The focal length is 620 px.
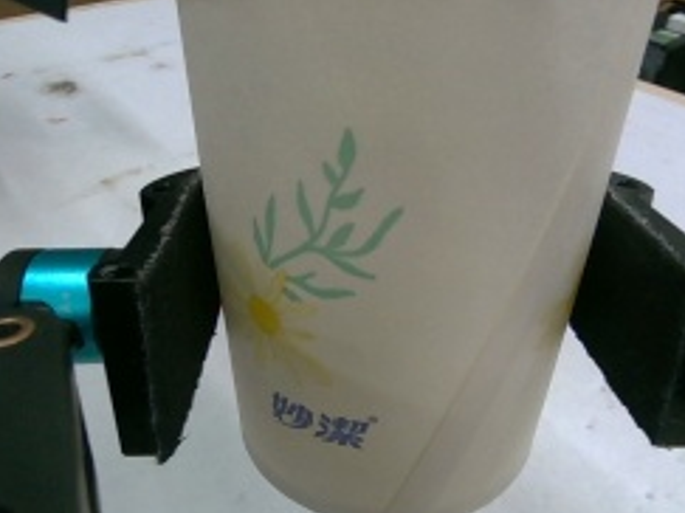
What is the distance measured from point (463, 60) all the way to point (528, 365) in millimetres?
45

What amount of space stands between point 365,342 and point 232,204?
2.4 centimetres

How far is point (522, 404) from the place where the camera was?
90 millimetres

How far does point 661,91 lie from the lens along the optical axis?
1.479ft

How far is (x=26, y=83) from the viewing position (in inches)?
17.05

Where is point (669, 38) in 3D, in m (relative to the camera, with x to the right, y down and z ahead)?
(0.788, -0.526, 1.458)

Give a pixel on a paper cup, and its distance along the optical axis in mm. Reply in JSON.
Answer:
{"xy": [421, 204], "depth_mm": 67}

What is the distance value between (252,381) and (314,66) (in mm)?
49

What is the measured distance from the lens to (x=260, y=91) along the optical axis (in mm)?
68

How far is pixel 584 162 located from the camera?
0.072 metres

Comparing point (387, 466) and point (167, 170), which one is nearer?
point (387, 466)

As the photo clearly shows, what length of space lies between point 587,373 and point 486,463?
0.157 metres

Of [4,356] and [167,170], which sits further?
[167,170]

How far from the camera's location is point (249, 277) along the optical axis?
0.082 meters

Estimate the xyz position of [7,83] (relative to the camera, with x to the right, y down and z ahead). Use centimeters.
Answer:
(-23.9, -12.4, 43.2)

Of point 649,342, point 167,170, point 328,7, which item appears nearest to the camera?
point 328,7

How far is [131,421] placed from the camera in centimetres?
7.9

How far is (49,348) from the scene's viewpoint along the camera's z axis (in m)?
0.067
